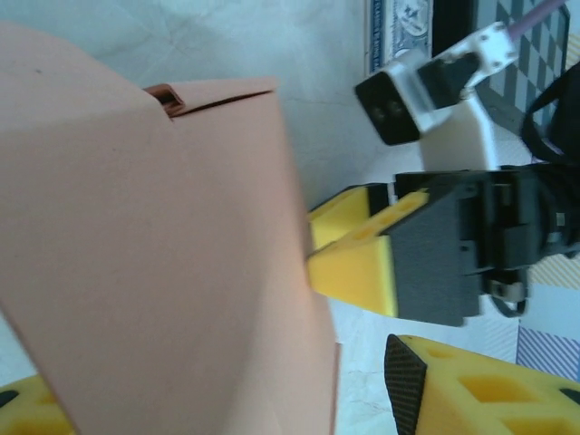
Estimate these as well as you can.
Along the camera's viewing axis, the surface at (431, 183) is 0.17 m out.
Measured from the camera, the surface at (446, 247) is 0.15 m away.
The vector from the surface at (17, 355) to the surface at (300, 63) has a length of 0.20 m.
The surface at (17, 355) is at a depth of 0.13 m.
